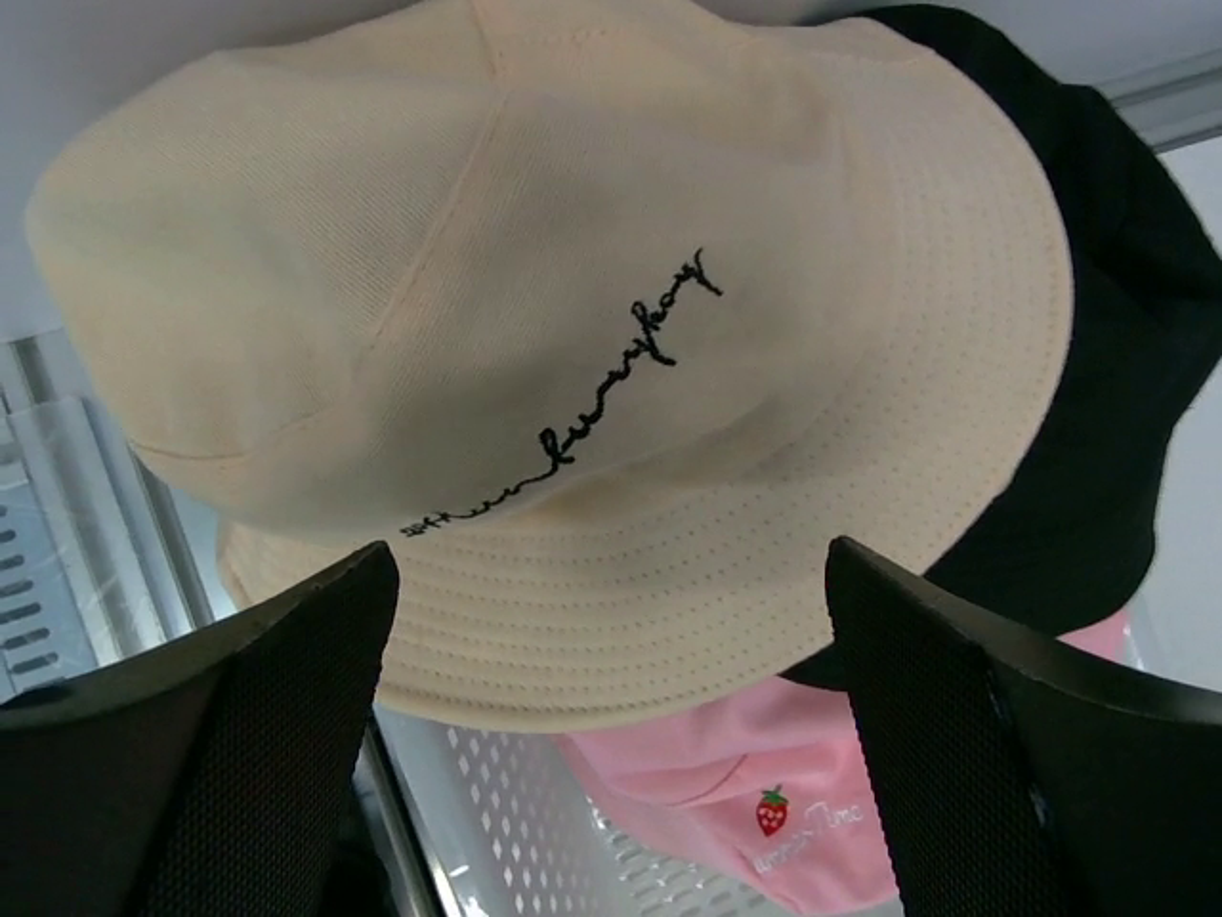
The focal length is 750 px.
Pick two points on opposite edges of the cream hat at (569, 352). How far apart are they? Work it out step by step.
True span ≈ 22.8 cm
Edge pixels: (142, 458), (1063, 231)
Span in the image = √((1063 - 142)² + (458 - 231)²) = 949 px
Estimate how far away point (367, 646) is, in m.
0.130
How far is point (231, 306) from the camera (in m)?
0.138
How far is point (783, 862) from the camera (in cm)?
28.2
